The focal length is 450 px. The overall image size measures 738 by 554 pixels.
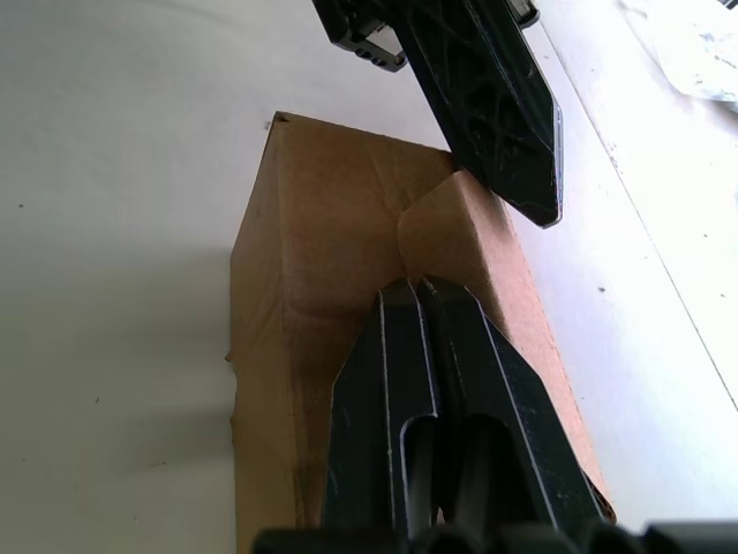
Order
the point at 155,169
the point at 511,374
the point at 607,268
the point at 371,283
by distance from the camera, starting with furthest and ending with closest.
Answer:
the point at 607,268, the point at 155,169, the point at 371,283, the point at 511,374

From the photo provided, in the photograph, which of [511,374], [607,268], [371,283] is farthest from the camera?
[607,268]

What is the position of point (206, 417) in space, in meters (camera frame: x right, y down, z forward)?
(-0.044, 0.038, 0.122)

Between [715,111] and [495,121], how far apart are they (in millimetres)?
398

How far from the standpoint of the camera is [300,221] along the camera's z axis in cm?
10.1

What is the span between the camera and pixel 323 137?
11.3 centimetres

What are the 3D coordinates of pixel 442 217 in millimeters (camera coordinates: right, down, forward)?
(17, -14, 107)

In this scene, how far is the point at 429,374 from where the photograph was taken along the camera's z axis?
66 mm

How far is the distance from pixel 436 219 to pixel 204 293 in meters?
0.075

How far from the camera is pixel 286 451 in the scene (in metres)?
0.081

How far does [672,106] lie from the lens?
363 mm

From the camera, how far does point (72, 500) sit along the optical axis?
4.05 inches

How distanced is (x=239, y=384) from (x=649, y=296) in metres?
0.222

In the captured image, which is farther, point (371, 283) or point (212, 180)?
point (212, 180)

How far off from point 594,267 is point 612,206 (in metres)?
0.057

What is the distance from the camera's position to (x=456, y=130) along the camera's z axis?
119 mm

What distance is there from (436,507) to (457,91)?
9.6 centimetres

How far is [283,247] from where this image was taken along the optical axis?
0.097 meters

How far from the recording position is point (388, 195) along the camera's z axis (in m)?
0.114

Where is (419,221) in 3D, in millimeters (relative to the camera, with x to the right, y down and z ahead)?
(11, -14, 110)

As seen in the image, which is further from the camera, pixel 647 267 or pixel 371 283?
pixel 647 267

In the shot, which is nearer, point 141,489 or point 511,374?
point 511,374

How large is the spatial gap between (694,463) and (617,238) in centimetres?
11.9
